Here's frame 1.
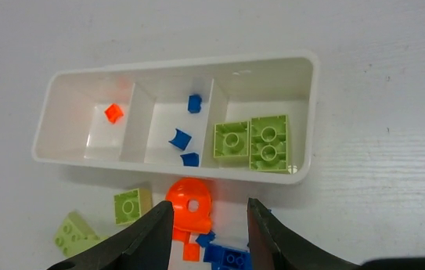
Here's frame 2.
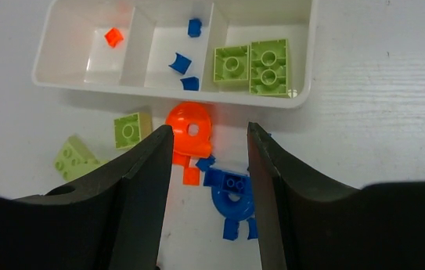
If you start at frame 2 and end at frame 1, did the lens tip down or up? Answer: Up
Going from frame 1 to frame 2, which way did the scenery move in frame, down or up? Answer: Up
